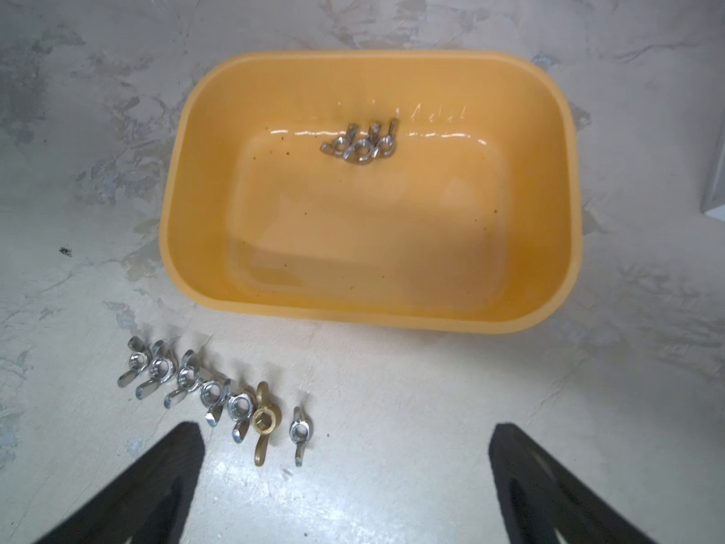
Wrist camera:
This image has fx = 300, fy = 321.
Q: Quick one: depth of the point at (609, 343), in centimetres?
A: 23.0 centimetres
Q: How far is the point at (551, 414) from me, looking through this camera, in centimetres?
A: 22.2 centimetres
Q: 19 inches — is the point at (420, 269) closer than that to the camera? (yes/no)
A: yes
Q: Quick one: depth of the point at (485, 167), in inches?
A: 10.1 inches
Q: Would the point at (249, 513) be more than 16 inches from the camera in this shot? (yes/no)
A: no
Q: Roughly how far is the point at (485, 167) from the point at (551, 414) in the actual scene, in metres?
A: 0.178 metres
